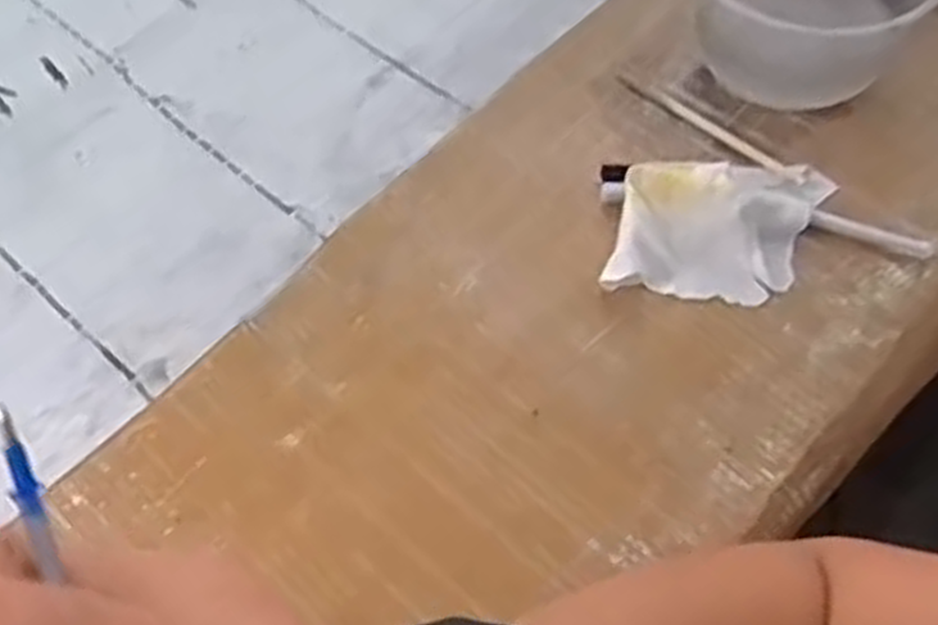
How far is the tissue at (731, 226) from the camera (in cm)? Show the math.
Edges: (605, 188), (820, 205)
Actual span ≈ 11.0 cm
Span in the image = √((820 - 605)² + (205 - 188)²) = 216 px
Focal length ≈ 1030 px
Distance from the camera = focal length × actual span / span in the image = 1030 × 11.0 / 216 = 52.5 cm
